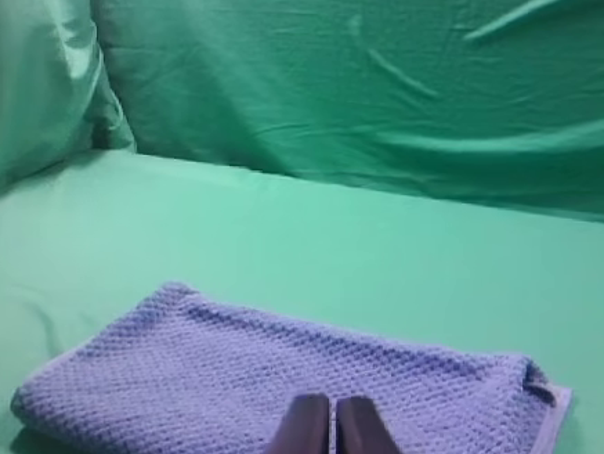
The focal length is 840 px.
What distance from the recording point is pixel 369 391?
601 mm

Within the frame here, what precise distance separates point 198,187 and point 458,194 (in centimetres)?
31.1

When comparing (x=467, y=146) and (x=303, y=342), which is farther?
(x=467, y=146)

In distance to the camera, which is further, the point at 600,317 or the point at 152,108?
the point at 152,108

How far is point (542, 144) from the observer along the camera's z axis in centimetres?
90.3

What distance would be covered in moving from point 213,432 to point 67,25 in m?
0.736

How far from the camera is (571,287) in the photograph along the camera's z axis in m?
0.757

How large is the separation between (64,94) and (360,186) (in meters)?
0.415

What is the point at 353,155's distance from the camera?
3.413 feet

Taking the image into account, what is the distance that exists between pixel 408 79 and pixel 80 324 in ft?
1.491

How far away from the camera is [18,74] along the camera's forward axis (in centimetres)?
107.6

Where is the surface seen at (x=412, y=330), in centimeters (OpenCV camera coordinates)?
(9.5, 8.8, 71.2)

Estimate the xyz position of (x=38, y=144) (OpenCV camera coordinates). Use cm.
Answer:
(-35.0, -10.8, 113.8)

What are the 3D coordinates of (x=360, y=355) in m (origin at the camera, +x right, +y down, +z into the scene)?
(0.045, 0.098, 0.640)

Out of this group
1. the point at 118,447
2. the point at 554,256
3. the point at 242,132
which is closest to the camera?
the point at 118,447

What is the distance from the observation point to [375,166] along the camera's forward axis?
103.1 centimetres

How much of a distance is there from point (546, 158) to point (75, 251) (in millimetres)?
509

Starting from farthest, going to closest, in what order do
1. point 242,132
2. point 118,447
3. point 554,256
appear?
point 242,132, point 554,256, point 118,447

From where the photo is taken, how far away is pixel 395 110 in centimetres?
98.2

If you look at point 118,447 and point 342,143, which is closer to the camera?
point 118,447

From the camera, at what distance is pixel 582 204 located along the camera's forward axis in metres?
0.908

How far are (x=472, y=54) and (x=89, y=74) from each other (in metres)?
0.524

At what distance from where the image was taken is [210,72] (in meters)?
1.097
